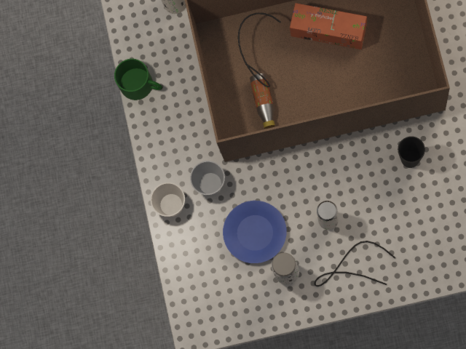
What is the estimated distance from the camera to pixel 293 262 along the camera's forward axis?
3.746 meters

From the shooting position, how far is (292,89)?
3988mm

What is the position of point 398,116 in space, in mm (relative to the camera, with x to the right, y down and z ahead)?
(433, -151, 3899)

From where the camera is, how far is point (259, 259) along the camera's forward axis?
12.741ft

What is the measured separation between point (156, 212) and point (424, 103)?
74.5 cm

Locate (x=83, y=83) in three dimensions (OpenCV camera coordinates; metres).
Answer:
(-0.478, -0.290, 4.764)

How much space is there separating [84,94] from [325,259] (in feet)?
4.015

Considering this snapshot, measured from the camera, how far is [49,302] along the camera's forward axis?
181.98 inches

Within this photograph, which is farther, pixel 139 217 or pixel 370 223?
pixel 139 217

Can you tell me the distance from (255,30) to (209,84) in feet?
0.642

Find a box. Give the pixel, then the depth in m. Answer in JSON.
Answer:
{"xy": [328, 26], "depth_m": 3.938}

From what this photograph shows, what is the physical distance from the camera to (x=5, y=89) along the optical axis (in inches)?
188.34

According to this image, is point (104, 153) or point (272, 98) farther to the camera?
point (104, 153)

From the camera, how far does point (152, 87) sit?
157.53 inches

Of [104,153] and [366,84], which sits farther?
[104,153]

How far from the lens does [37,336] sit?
460.3 centimetres

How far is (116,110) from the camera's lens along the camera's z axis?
15.536ft

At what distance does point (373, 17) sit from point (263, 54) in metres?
0.314
